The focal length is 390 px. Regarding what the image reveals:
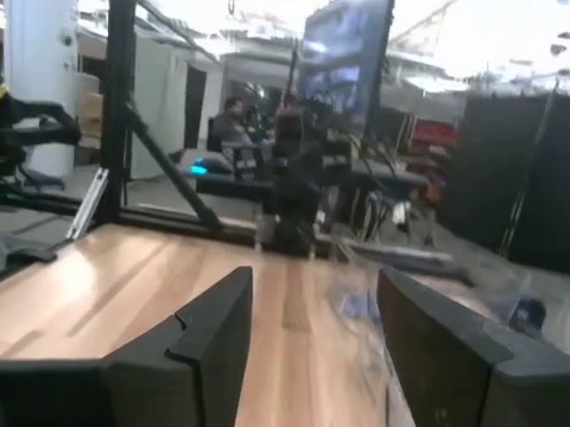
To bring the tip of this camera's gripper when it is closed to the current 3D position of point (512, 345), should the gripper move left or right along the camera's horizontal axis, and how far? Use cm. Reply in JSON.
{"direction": "right", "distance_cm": 2.8}

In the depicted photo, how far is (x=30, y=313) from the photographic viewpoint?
1.401 ft

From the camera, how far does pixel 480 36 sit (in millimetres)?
4256

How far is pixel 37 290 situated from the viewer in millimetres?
479

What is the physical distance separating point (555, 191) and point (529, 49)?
1714 millimetres

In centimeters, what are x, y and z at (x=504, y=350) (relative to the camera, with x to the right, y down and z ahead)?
(3.5, 2.2, 6.1)

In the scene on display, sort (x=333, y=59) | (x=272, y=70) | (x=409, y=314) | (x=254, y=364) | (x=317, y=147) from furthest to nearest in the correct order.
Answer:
(x=272, y=70), (x=333, y=59), (x=317, y=147), (x=254, y=364), (x=409, y=314)

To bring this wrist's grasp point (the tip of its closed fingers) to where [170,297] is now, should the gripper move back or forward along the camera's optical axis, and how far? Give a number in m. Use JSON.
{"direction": "forward", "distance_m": 0.413}

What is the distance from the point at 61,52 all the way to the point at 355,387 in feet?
13.875

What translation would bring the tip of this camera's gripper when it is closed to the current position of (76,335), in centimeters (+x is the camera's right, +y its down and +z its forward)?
(-23.3, 11.1, 29.8)

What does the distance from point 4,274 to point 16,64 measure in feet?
12.467

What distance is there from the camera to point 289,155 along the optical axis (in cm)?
59.1

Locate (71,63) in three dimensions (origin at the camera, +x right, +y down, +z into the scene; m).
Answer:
(-2.061, -1.451, 3.682)

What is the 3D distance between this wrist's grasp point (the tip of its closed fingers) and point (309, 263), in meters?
0.632

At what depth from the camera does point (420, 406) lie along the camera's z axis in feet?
0.266

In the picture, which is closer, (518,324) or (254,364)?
(254,364)

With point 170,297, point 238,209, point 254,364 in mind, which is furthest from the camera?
point 238,209

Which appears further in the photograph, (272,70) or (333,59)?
(272,70)

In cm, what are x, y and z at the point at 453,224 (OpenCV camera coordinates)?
(191.1, 13.0, 440.1)

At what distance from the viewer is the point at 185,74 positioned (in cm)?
443.9

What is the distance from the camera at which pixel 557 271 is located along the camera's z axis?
3.734 metres

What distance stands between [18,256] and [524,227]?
411.4cm

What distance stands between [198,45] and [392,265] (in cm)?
441.9

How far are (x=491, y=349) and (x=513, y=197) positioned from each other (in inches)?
165.71

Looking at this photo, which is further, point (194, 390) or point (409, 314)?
point (409, 314)

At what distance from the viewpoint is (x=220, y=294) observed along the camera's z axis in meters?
0.085

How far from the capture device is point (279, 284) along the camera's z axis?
628mm
